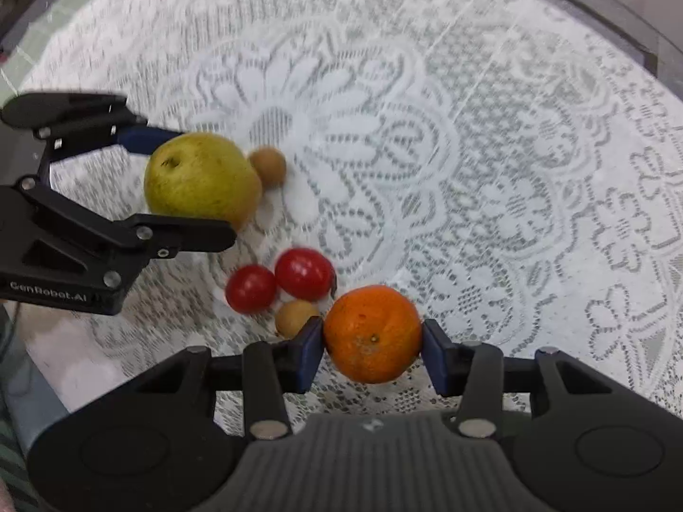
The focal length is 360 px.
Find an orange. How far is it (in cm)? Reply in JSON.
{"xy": [372, 326], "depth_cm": 13.0}
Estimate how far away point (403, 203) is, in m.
0.23
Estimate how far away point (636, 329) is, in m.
0.21
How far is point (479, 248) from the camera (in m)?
0.22
